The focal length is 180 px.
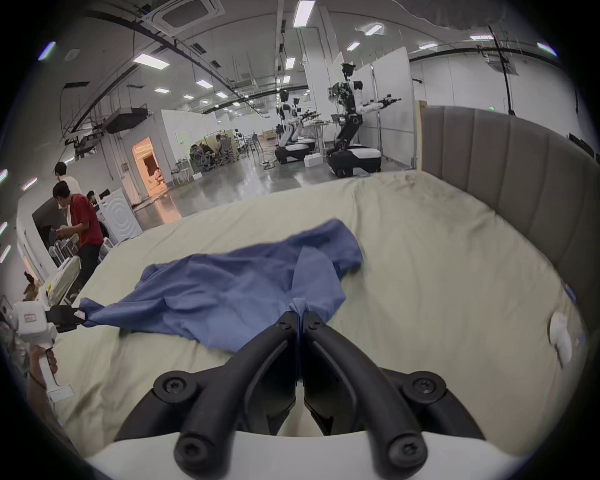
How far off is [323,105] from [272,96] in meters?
2.332

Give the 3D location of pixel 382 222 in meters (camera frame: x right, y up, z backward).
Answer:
(0.218, 0.047, -0.433)

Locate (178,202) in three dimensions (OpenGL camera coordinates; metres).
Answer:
(-2.604, 0.806, -3.191)

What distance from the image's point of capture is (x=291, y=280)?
1.019ft

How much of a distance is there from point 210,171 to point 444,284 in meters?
6.789

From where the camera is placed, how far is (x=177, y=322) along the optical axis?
265mm

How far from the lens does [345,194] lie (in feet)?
2.042

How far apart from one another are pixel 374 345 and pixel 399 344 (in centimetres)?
3.6

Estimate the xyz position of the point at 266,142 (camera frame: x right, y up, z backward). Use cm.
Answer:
(-123.0, 364.5, -586.6)

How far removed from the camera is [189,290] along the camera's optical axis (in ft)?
1.027

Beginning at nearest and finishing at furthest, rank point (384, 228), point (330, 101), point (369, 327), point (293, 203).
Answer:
point (369, 327), point (384, 228), point (293, 203), point (330, 101)

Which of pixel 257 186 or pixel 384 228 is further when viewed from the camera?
pixel 257 186

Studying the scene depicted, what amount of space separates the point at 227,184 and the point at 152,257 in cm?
313.8

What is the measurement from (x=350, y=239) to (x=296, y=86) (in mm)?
7607

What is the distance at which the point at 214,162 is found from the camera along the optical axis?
562.8 centimetres

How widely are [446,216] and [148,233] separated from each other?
51.55 inches

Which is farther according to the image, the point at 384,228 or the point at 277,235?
the point at 277,235

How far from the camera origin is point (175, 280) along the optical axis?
1.095ft

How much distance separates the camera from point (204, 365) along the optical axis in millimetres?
207

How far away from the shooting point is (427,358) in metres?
0.163

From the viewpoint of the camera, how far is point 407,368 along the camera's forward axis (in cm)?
16.3

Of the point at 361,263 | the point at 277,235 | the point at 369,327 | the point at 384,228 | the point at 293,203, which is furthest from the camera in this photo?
the point at 293,203

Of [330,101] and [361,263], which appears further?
[330,101]
